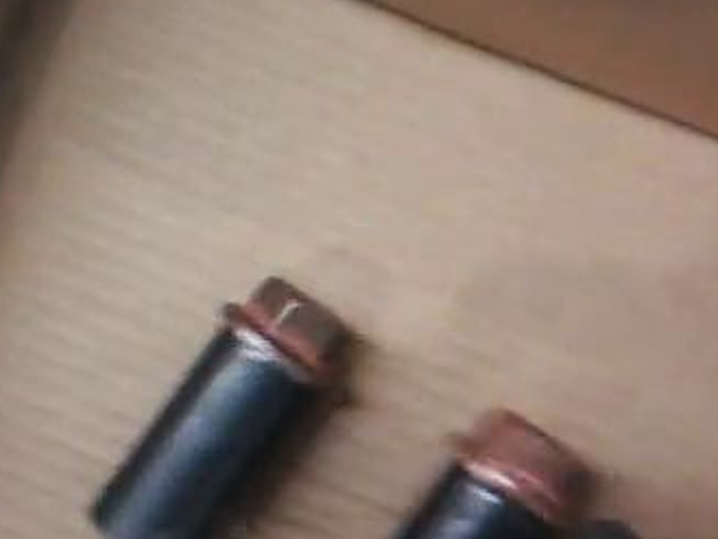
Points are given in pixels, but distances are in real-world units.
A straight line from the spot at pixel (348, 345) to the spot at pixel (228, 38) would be 2 inches long.
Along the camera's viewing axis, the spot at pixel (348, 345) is 6 inches out.
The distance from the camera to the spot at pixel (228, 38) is 7 inches.
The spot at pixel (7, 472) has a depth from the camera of 6 inches.
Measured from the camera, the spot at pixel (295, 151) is 6 inches away.
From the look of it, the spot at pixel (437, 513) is 5 inches from the camera.
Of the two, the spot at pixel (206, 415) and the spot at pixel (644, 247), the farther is the spot at pixel (644, 247).
